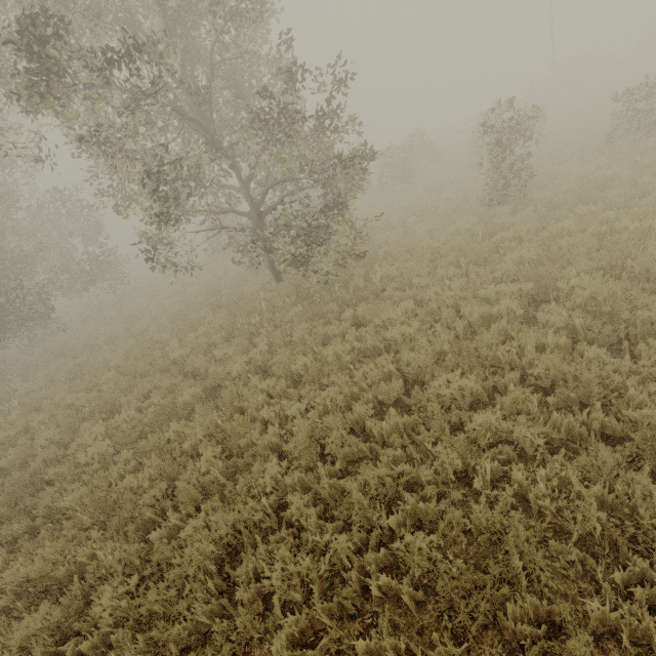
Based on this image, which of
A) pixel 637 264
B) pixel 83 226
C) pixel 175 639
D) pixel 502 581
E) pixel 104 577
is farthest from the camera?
pixel 83 226

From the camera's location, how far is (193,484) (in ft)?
16.8

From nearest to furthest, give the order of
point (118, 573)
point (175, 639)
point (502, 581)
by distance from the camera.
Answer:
point (502, 581) < point (175, 639) < point (118, 573)

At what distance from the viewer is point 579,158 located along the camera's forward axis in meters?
13.6

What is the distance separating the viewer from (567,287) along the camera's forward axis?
5.91m

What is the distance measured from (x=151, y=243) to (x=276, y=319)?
3.80 metres

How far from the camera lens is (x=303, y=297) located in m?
10.7

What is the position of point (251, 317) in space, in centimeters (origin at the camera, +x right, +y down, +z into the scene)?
(-223, -31, 958)

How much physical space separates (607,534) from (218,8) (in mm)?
14209

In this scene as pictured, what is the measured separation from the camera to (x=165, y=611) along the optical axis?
3.77 metres

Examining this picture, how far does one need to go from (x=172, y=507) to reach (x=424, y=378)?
15.4 ft

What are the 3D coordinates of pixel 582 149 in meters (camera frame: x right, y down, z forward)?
(10.71, -7.52, 13.80)

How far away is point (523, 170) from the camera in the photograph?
10.8m

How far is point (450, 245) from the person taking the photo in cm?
910

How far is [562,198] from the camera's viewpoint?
954 cm

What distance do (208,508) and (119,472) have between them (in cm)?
265

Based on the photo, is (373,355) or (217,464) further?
(373,355)

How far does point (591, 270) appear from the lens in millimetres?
6453

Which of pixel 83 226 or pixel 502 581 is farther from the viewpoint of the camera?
pixel 83 226

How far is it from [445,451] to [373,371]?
268 cm

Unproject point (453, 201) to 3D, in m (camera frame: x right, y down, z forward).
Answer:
(4.88, -4.92, 12.75)

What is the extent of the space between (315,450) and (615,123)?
617 inches

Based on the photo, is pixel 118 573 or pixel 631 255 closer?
pixel 118 573
